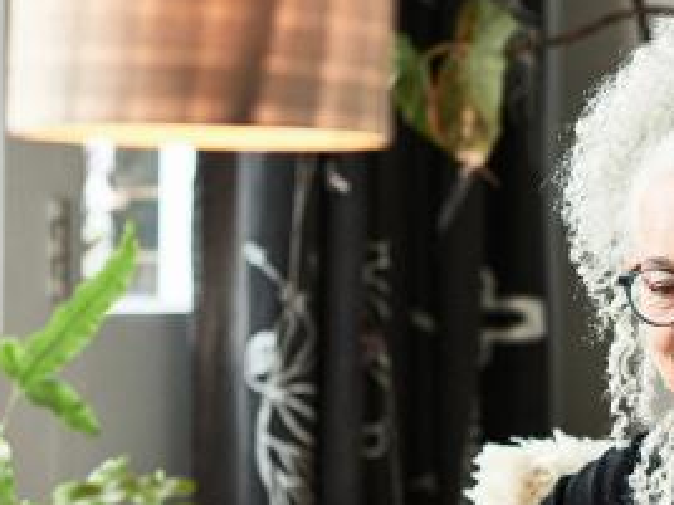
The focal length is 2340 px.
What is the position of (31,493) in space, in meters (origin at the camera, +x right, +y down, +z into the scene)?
(-0.35, 0.28, 2.75)

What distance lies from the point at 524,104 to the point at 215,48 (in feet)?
6.42

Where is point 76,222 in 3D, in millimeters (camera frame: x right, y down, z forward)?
(-308, -36, 2809)

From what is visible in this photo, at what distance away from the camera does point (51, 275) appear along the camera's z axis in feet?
9.08

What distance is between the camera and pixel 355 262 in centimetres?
298

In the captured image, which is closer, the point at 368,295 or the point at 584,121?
the point at 584,121

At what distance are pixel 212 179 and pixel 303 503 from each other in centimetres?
42

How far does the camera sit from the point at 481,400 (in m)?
3.41

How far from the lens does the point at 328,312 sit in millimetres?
2977

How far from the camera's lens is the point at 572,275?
11.8 ft

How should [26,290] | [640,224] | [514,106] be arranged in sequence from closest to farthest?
[640,224] → [26,290] → [514,106]

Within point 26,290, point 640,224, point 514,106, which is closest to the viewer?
point 640,224

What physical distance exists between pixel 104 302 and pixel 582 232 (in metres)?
0.61

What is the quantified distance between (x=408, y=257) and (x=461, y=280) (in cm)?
9

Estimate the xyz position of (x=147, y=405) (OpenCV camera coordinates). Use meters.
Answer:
(-0.24, 0.19, 2.96)

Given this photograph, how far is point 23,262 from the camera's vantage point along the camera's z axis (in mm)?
2728

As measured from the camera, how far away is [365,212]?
9.92 ft

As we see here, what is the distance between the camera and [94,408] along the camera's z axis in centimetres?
287

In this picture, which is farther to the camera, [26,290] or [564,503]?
[26,290]

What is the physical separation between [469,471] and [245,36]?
1.84 meters

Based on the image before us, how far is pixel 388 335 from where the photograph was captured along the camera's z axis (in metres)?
3.08

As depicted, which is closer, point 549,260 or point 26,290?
point 26,290

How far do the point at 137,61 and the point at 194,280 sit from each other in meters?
1.53
